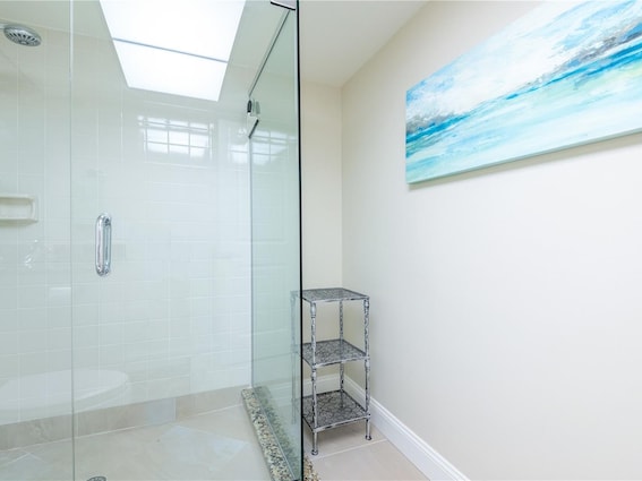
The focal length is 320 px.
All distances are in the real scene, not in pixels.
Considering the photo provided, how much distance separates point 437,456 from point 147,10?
2.71 metres

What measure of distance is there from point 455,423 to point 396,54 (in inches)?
75.2

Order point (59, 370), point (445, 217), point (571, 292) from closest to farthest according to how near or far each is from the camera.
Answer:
1. point (571, 292)
2. point (445, 217)
3. point (59, 370)

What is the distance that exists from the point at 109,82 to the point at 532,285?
2.31 meters

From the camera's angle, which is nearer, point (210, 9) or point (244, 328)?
point (210, 9)

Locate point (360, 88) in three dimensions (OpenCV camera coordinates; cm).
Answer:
(27, -103, 216)

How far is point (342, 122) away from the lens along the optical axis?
2.40 metres

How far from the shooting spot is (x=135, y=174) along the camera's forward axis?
1890 mm

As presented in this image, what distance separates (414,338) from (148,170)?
5.93 ft

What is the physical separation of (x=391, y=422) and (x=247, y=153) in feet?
6.12

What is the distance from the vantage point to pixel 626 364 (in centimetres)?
87

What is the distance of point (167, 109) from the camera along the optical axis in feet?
6.34

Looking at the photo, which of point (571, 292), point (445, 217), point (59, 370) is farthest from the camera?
point (59, 370)

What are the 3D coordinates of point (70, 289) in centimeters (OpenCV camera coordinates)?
(-137, 27, 176)

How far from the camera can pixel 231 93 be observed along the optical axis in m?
2.04

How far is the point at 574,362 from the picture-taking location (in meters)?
0.99

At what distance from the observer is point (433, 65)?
1.52 meters

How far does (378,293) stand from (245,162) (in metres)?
1.21

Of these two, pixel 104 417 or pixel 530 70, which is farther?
pixel 104 417

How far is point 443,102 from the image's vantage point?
142cm

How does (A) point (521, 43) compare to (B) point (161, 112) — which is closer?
(A) point (521, 43)

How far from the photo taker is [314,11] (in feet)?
5.27

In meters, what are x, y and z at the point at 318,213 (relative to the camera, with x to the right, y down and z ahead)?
(-0.02, -0.20, 2.35)
